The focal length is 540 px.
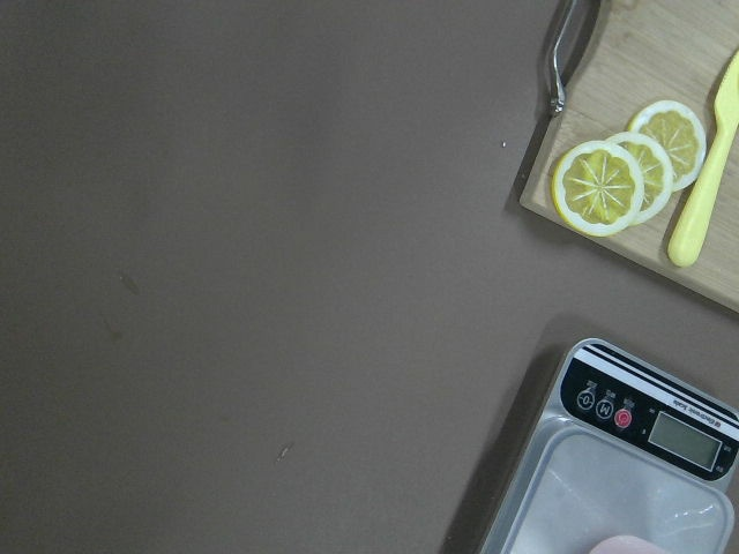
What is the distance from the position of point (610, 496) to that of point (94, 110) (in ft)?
1.210

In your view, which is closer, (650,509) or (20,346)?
(20,346)

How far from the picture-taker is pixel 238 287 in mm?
310

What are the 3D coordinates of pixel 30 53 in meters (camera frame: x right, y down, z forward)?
(-0.183, -0.122, 0.288)

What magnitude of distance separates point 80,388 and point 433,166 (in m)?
0.240

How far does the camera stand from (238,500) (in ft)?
1.023

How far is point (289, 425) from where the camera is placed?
0.317 metres

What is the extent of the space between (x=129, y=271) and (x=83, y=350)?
49 mm

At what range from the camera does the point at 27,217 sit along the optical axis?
28.8 cm

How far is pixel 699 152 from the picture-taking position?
1.137ft

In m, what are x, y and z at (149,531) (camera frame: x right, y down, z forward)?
(-0.124, 0.142, 0.303)

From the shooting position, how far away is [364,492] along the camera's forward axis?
32.6 centimetres

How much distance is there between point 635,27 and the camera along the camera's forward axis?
1.121 ft

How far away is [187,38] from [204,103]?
1.46 inches

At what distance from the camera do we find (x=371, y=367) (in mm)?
326

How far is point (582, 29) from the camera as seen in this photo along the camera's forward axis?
1.118 ft

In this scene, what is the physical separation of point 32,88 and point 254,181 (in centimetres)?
12.6

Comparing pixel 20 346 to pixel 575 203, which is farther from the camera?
pixel 575 203

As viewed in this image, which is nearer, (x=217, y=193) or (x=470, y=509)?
(x=217, y=193)

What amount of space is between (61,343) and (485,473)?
262 mm

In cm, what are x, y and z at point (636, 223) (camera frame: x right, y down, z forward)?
(16.7, -3.6, 33.5)
